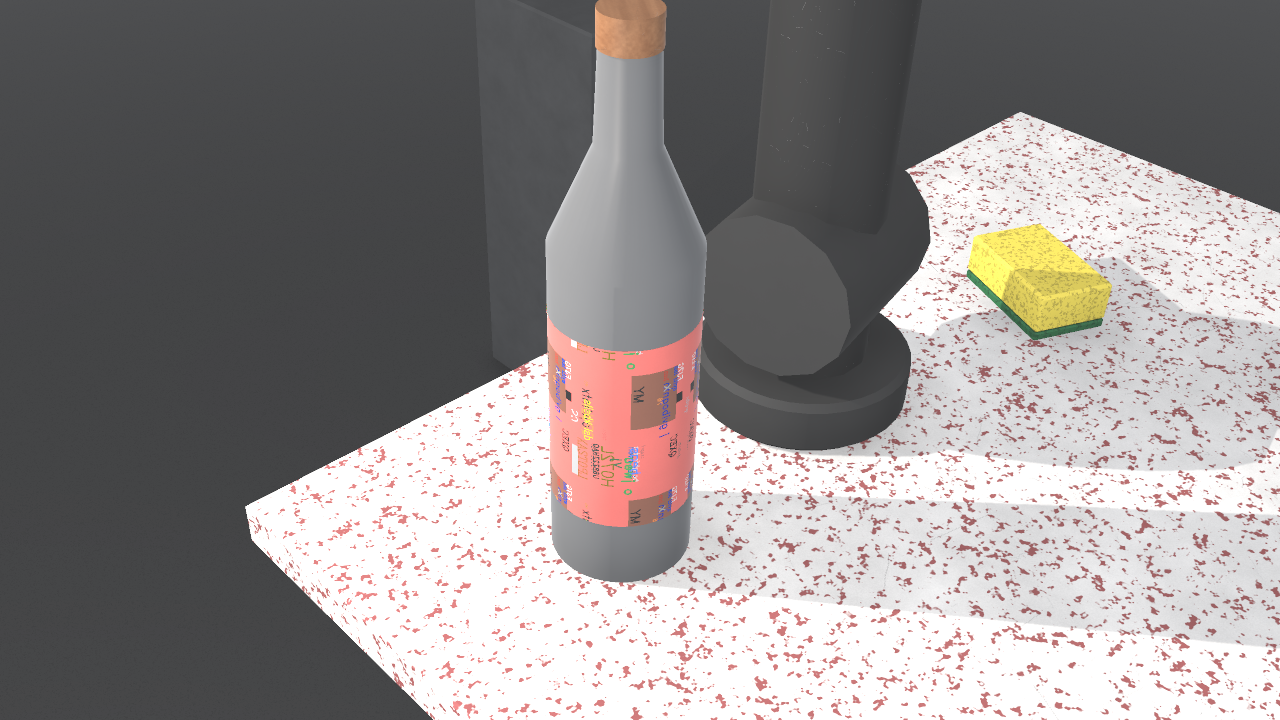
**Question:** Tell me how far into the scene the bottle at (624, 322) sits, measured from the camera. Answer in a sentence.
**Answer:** The camera is 61.5cm from the bottle at (624, 322).

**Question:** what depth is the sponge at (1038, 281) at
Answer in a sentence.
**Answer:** I'd say 89.8cm.

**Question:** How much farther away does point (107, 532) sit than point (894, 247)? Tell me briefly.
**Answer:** Around 126.9cm deeper.

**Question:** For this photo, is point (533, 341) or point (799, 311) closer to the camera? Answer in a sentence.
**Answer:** Pretty sure it's point (799, 311).

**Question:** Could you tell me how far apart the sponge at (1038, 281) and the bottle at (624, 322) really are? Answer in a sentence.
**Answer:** They're about 39.4cm apart.

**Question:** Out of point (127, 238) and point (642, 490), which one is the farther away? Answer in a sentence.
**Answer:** It would be point (127, 238).

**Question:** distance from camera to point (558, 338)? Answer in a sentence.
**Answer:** I'd estimate 64.0cm.

